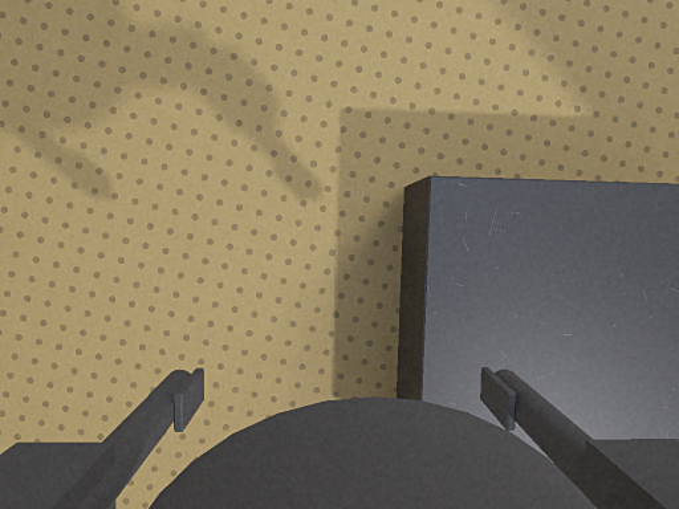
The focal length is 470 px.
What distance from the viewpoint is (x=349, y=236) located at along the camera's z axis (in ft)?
0.83

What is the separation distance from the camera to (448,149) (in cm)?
25.3

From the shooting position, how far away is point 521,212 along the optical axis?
19.3 cm

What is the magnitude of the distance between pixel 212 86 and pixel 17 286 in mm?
148

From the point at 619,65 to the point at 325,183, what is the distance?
0.556 feet

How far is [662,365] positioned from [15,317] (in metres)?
0.31

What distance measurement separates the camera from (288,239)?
9.99 inches

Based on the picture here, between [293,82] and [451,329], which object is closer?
[451,329]

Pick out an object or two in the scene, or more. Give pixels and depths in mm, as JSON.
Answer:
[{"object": "box", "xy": [544, 298], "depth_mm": 196}]

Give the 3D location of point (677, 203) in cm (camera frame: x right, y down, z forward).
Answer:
(13.9, -2.1, 19.5)

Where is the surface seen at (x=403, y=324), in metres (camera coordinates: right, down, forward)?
(0.033, 0.036, 0.242)

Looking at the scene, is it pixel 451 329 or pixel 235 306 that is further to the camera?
pixel 235 306

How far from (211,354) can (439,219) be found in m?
0.14

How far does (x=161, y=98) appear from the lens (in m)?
0.25

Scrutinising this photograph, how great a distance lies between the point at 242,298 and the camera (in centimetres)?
25.5

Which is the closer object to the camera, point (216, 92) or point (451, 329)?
point (451, 329)

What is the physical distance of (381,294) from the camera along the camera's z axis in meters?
0.26

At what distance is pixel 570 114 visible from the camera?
0.832ft
